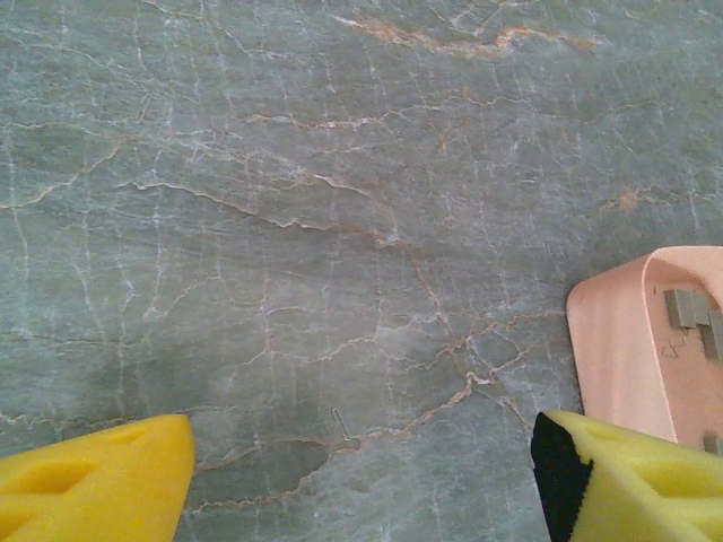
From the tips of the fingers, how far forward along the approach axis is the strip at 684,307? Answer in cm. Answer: 13.9cm
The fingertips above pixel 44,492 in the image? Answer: Yes
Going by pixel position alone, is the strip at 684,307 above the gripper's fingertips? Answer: Yes
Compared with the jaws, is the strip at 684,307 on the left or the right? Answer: Right
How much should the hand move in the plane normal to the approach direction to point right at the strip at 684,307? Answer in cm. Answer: 17.4cm right, 4.9cm down
